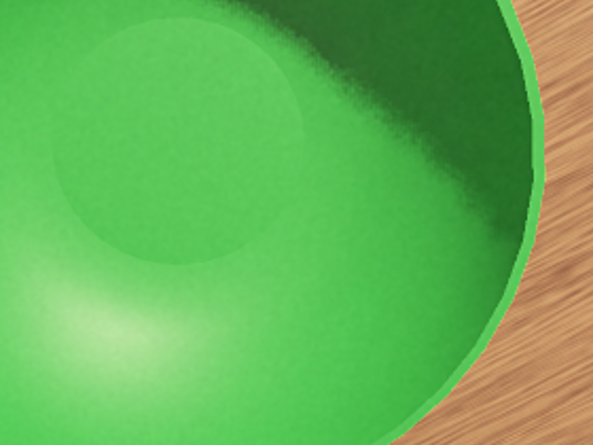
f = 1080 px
Question: distance camera the spot at (x=297, y=151)
In cm, please. Return JSON.
Answer: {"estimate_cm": 33.2}

Question: If I drew a straight line from the spot at (x=318, y=200) to the bowl at pixel (x=176, y=153), how long would it be in cm? Return JSON.
Answer: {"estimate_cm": 4.6}

Question: The bowl at pixel (x=176, y=153) is how far from the camera in cm? Return JSON.
Answer: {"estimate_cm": 32.8}

Question: need distance the spot at (x=248, y=204) to the spot at (x=297, y=151)
In cm, please. Return JSON.
Answer: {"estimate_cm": 2.2}

Question: What's the range from the camera to the spot at (x=555, y=278) in cm? Return JSON.
Answer: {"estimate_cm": 35.9}

Question: For this image, determine the depth of the spot at (x=117, y=30). In cm, please. Return JSON.
Answer: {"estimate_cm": 31.4}

Question: Could you estimate how far the spot at (x=318, y=200) is from the camera in cm? Return JSON.
Answer: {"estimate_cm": 33.6}

Question: From where this photo was taken, how far away is the spot at (x=369, y=390) in cm? Return JSON.
Answer: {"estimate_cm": 31.9}

